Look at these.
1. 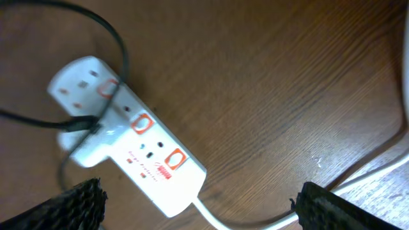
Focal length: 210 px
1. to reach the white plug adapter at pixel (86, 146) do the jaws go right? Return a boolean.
false
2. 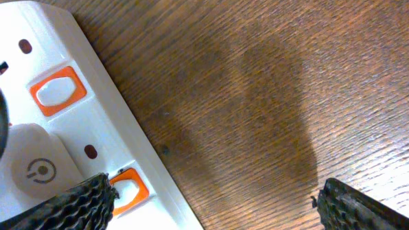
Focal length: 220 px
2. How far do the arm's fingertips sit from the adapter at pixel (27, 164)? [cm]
6.9 cm
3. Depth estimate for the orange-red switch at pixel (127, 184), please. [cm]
10.0 cm
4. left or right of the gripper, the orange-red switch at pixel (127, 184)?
left
